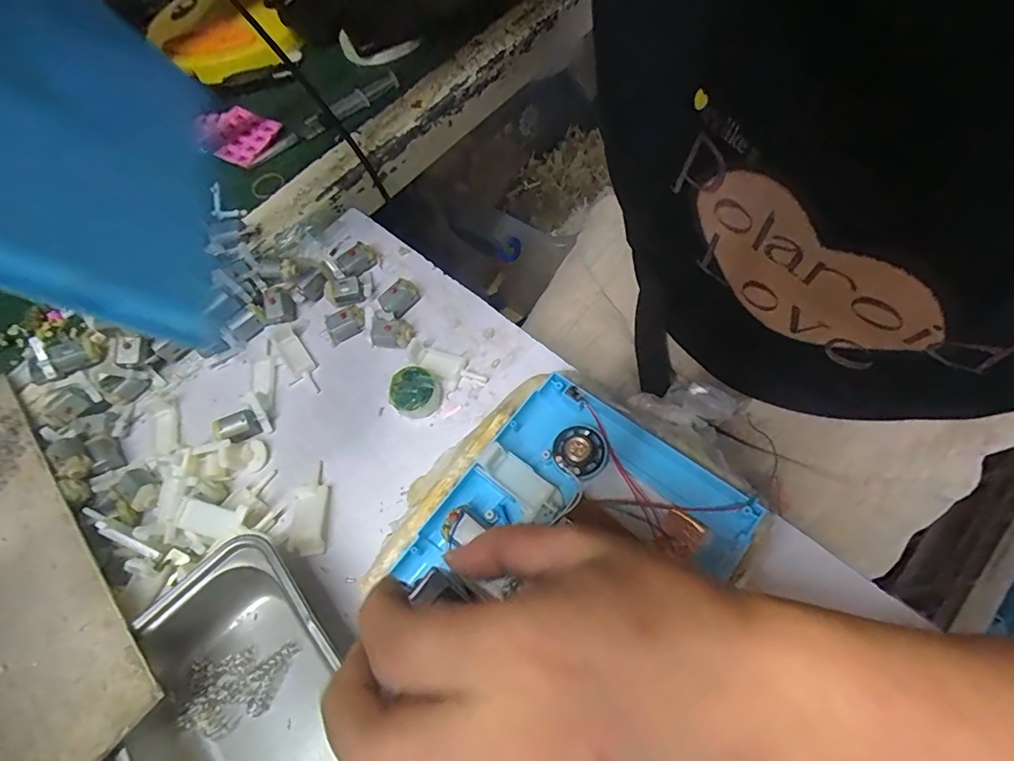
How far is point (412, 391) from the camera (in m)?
0.33
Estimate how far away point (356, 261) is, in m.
0.39
